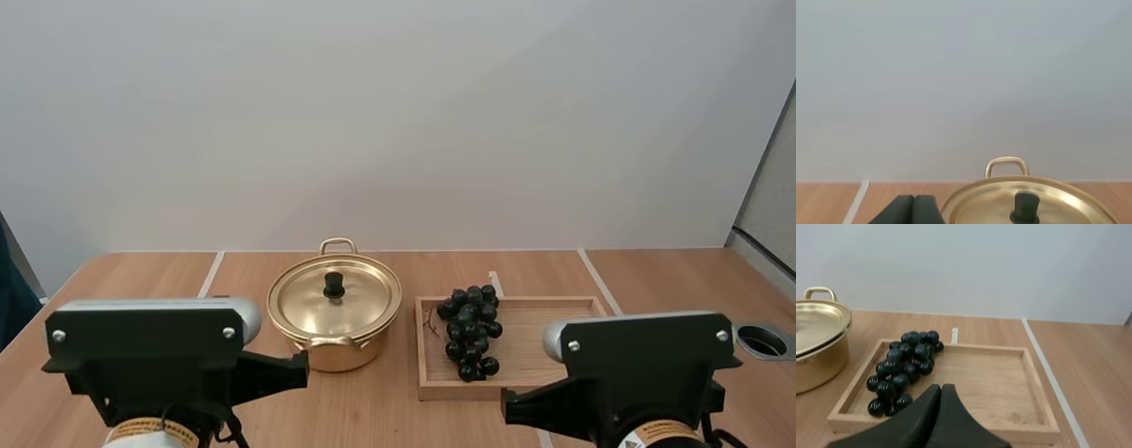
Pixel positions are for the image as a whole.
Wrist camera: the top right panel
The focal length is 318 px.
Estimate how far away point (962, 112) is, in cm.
47.7
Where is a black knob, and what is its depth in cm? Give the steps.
Position in the image: (1025, 208)
Edges: (1014, 207), (1037, 212)
Apparent size = √((1037 - 1014)² + (212 - 207)²) = 24 px
True size ≈ 2.1 cm
Distance from the camera = focal length · true size / apparent size = 318 · 2.1 / 24 = 27.8 cm
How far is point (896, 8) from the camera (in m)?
0.422
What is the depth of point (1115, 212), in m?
0.435
